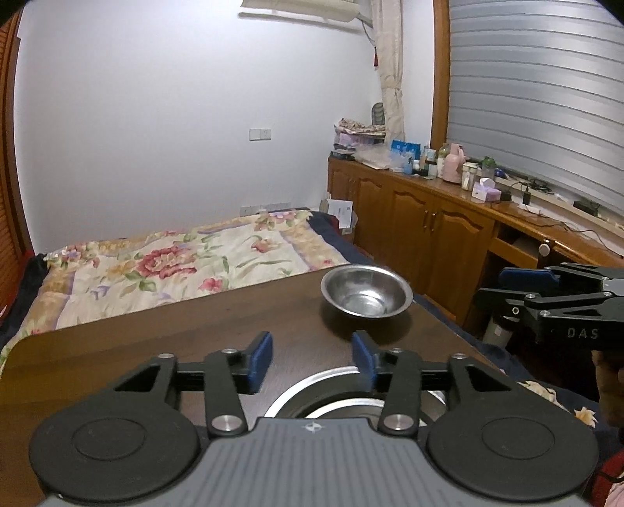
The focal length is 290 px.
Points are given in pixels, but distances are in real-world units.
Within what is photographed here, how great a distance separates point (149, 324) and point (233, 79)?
2012mm

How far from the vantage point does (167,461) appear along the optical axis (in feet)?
0.140

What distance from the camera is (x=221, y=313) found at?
41.1cm

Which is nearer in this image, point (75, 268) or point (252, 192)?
point (75, 268)

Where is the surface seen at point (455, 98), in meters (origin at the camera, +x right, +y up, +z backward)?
(0.961, 1.186, -1.576)

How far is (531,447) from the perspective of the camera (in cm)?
4.1

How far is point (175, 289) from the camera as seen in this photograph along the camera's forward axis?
933 millimetres

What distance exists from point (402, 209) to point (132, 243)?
1515 millimetres

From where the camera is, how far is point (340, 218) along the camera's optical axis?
2.198 meters

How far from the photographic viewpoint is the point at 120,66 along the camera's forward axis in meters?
1.260

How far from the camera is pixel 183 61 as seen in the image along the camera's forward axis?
1474 mm

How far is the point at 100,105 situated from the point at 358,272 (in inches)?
82.78

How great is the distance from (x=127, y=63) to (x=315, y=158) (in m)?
1.711

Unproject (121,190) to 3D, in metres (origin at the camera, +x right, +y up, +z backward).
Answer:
(-1.406, 0.574, -1.697)

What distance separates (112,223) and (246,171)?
3.661 feet

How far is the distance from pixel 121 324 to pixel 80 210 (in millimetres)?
1955

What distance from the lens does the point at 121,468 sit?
37 mm

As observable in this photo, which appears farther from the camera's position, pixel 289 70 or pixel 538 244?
pixel 289 70

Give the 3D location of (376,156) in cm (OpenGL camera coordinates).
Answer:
(43.5, 81.9, -194.9)

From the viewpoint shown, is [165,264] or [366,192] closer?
[165,264]

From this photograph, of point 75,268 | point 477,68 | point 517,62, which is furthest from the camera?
point 477,68

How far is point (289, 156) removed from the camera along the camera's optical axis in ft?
7.215

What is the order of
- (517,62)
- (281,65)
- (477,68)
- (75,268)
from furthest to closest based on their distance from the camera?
1. (281,65)
2. (477,68)
3. (517,62)
4. (75,268)
